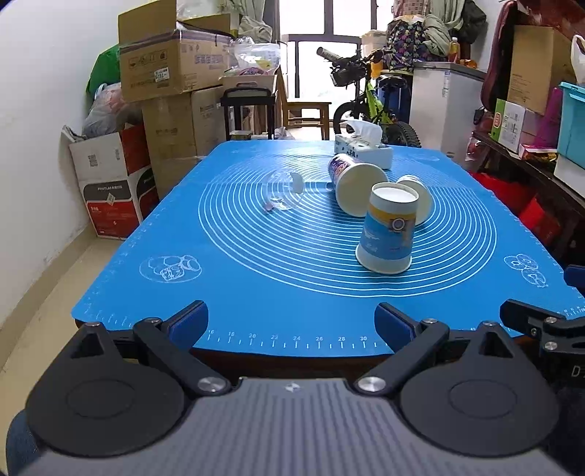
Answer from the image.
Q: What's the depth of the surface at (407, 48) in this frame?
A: Roughly 162 centimetres.
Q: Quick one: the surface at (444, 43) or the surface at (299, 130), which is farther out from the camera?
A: The surface at (299, 130).
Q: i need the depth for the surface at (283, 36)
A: Roughly 210 centimetres.
